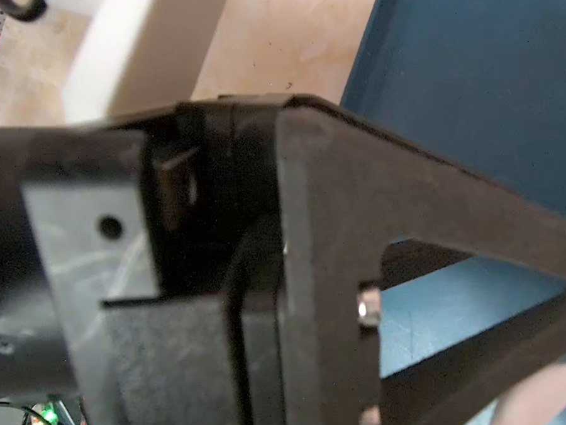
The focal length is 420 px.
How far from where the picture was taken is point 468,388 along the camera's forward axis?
0.074 m

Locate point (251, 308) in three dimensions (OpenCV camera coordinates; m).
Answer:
(-0.004, 0.014, 0.067)

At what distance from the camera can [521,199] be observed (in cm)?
7.1

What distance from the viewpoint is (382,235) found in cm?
6.4

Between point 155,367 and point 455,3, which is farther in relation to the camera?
point 455,3

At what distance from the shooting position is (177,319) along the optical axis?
6.6 cm

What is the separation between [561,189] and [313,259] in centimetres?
13.5

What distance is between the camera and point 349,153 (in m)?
0.061

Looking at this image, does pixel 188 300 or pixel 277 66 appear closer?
pixel 188 300

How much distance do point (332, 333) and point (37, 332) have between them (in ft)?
0.197

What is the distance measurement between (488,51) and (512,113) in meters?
0.028

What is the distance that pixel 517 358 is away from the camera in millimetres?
75

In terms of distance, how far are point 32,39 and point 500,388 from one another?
46.1 centimetres

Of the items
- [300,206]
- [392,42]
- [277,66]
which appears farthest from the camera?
[277,66]

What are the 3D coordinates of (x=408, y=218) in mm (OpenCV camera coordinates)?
(20, 1, 65)

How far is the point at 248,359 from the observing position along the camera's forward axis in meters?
0.068

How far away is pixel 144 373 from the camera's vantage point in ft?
0.225

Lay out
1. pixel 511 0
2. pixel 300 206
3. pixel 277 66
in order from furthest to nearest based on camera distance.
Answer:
pixel 277 66 → pixel 511 0 → pixel 300 206

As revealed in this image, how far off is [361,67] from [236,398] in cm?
17.3

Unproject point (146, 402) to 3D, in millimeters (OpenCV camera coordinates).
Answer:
(-21, 28, 69)

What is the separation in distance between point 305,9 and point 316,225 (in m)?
0.212

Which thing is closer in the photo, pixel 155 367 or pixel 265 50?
pixel 155 367

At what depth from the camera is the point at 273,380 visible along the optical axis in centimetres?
6.7
